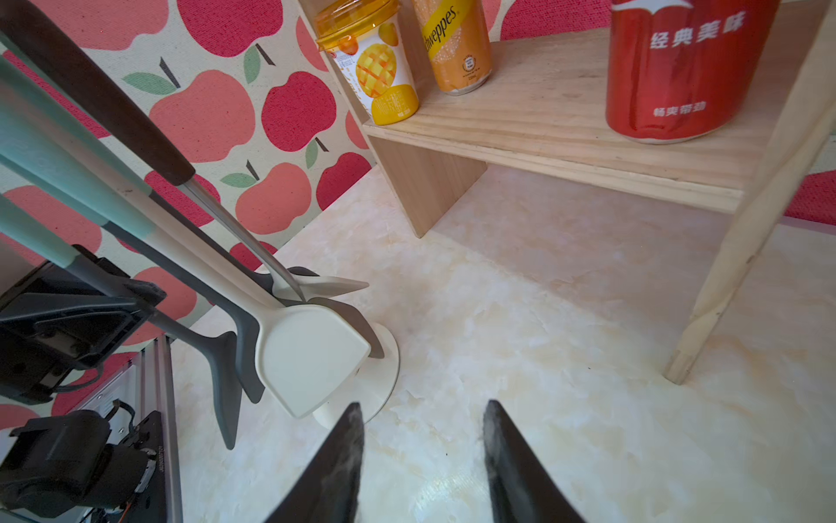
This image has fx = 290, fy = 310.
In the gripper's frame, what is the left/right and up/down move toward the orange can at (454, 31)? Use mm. 30 millimeters right, then 139 millimeters up.
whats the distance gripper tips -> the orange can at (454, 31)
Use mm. About 315 millimeters.
